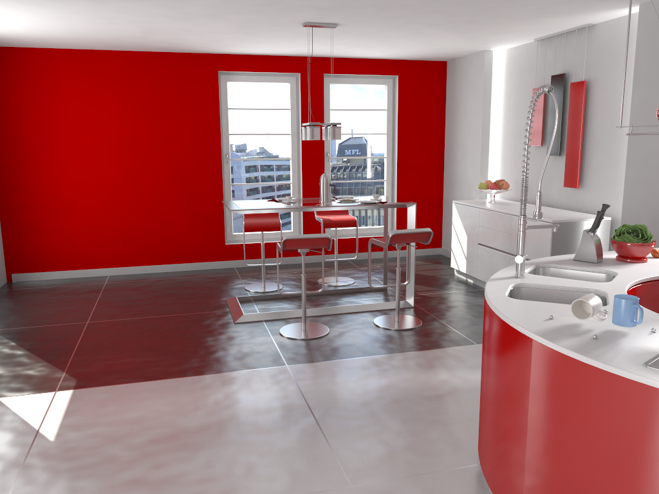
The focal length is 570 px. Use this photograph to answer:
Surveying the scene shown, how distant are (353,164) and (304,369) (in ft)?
13.5

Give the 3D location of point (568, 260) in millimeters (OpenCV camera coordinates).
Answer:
(1357, 79, 3238)

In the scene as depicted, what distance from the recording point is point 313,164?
7.30 m

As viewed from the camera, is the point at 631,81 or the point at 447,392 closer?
the point at 447,392

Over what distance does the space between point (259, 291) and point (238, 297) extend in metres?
0.39

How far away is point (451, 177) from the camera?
7605 millimetres

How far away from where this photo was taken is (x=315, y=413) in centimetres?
332

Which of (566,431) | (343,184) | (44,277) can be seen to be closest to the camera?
(566,431)

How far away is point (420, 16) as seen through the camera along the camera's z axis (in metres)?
4.84

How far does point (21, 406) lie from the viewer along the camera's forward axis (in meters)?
3.43

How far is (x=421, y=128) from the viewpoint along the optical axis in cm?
761

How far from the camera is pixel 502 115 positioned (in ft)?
22.1

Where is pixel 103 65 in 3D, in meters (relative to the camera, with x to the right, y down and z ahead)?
(-2.56, -2.05, 6.46)

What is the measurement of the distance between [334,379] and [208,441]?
104 centimetres

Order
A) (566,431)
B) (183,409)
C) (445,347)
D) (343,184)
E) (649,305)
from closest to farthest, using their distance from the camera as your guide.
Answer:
(566,431), (649,305), (183,409), (445,347), (343,184)

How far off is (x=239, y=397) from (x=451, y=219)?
4.86 meters

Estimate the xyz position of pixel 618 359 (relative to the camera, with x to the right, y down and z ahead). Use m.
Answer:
(0.90, 0.35, 1.78)

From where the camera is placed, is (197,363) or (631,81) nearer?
(197,363)

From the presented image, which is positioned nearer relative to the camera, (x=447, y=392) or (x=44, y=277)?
(x=447, y=392)

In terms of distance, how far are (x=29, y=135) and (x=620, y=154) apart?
608 centimetres

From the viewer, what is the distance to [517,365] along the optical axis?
6.97ft

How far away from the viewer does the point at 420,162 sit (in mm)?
7687

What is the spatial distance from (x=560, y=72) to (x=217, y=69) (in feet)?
12.5
